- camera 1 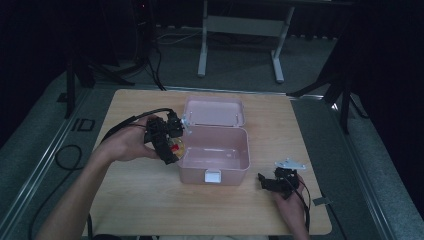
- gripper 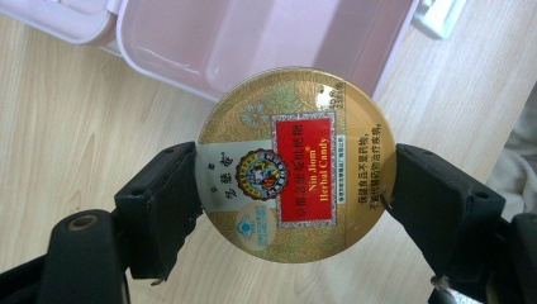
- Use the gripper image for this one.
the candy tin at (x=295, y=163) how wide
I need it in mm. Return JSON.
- {"result_mm": 66}
